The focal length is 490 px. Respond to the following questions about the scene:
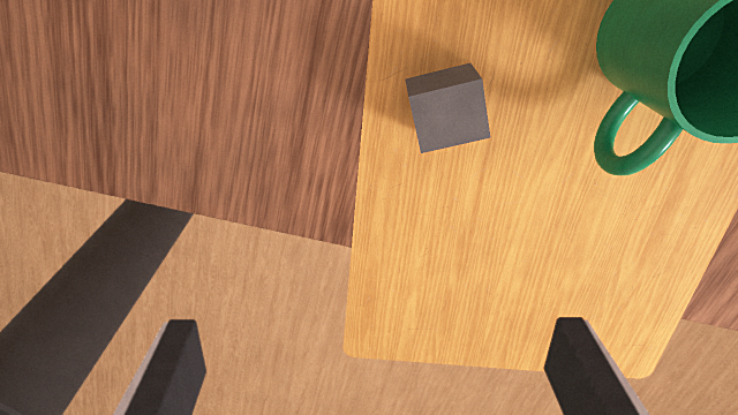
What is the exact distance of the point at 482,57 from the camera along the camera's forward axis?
0.274 m

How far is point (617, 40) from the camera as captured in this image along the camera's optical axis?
0.805 ft

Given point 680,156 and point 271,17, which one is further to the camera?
point 680,156

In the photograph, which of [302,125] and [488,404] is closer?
[302,125]

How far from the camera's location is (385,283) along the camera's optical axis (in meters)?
0.352

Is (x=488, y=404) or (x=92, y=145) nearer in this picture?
(x=92, y=145)

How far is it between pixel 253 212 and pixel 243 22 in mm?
119

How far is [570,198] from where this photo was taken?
0.317 meters

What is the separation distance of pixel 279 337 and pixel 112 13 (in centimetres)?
141.9

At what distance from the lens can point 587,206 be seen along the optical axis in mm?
319

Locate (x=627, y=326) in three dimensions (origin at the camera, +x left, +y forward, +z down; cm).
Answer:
(-19.4, 36.8, 8.9)

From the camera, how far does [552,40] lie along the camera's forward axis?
0.270 metres

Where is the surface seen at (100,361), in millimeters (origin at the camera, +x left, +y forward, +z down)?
(894, 1642, 513)

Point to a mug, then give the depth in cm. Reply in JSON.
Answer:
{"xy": [649, 68], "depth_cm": 21.7}

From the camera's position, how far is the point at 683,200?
31.6cm

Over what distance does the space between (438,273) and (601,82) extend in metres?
0.159

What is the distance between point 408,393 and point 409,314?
4.756 feet

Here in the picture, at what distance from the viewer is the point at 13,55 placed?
278mm

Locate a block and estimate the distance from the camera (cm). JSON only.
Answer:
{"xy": [449, 107], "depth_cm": 25.3}
